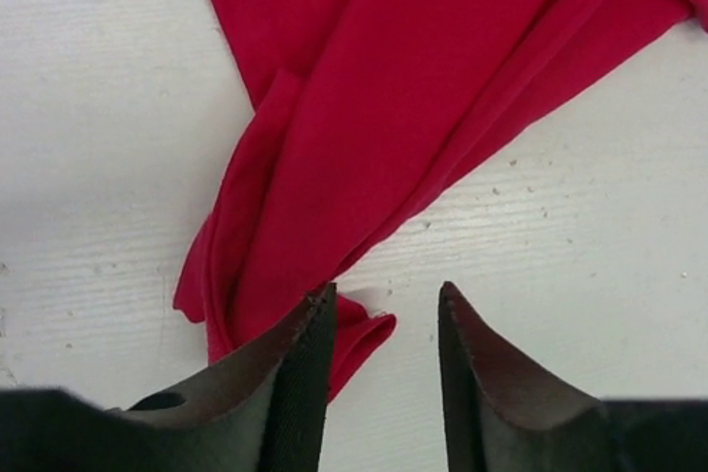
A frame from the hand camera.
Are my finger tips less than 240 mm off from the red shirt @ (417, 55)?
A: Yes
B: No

A

